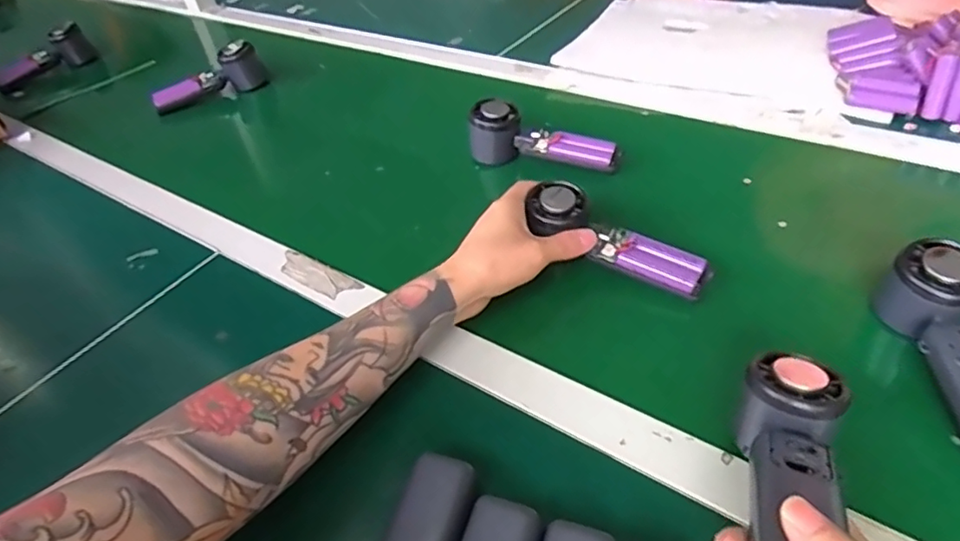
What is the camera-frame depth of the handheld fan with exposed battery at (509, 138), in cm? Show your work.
Edge pixels: (469, 137), (617, 145)
Real size parallel to the image plane ≈ 16.0 cm
Size in the image = √((617 − 469)² + (145 − 137)²) = 148 px
Focal length ≈ 590 px
Depth = focal length × real size ÷ size in the image = 590 × 16.0 ÷ 148 = 63.8 cm
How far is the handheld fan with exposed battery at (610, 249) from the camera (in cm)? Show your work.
Edge pixels: (526, 196), (711, 275)
Real size parallel to the image plane ≈ 17.0 cm
Size in the image = √((711 − 526)² + (275 − 196)²) = 201 px
Depth = focal length × real size ÷ size in the image = 590 × 17.0 ÷ 201 = 49.9 cm
